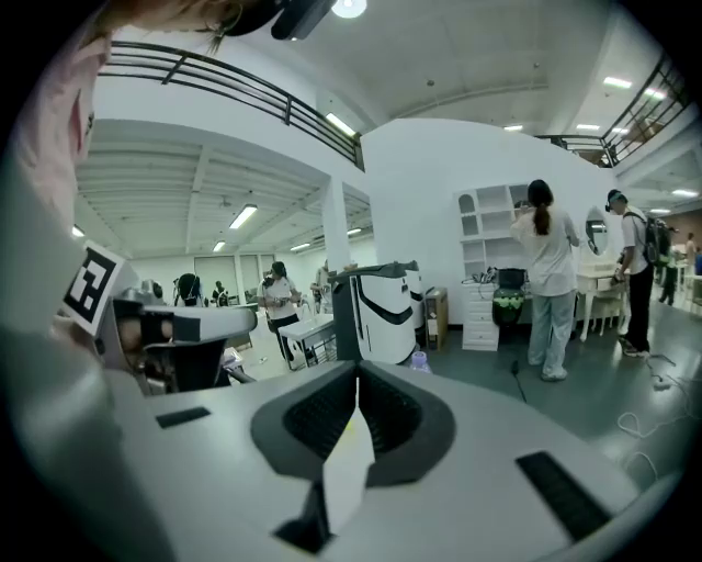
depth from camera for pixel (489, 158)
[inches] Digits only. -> 60.5
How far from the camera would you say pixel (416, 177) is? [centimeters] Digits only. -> 216.7
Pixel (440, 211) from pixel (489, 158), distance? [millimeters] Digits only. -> 1033
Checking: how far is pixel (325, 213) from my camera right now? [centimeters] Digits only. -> 203.2
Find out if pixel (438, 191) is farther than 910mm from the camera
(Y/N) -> Y
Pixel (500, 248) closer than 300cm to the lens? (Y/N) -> Y
